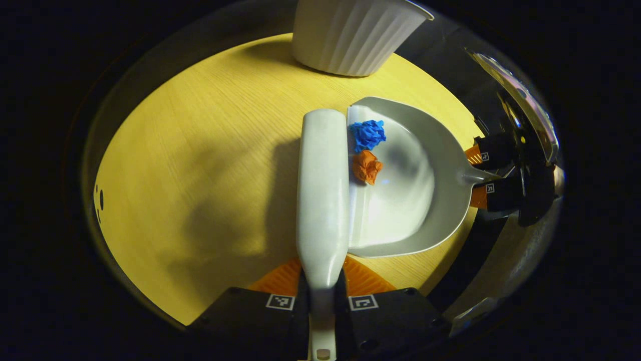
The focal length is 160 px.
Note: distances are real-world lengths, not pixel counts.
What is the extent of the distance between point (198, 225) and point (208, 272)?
2.61 inches

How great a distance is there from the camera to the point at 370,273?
0.315 ft

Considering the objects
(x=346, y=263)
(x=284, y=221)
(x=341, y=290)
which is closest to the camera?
(x=341, y=290)

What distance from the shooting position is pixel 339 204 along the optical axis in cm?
10.1

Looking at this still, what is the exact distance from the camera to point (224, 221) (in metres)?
0.142

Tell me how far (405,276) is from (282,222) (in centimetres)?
19.3

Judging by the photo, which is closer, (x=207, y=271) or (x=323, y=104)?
(x=207, y=271)

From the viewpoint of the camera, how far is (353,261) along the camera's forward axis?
114mm

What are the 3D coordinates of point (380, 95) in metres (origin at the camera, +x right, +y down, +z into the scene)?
(0.100, -0.165, 0.212)

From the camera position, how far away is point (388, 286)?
78 millimetres

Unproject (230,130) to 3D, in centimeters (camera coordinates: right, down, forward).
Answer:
(-10.3, -7.0, 15.6)

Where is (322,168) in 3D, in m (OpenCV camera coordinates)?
(0.002, -0.011, 0.106)

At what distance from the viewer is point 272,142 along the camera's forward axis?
0.164 metres

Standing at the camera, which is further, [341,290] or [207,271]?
[207,271]

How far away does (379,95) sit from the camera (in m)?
0.212

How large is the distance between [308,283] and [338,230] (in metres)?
0.048

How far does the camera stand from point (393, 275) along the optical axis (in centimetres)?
16.5

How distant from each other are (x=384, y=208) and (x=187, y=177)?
0.233 m

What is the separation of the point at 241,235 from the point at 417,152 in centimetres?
25.0

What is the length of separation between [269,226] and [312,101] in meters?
0.177

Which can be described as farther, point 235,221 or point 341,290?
point 235,221

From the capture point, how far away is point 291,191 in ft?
0.527

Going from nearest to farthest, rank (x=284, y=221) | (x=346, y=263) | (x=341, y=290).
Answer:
(x=341, y=290) → (x=346, y=263) → (x=284, y=221)
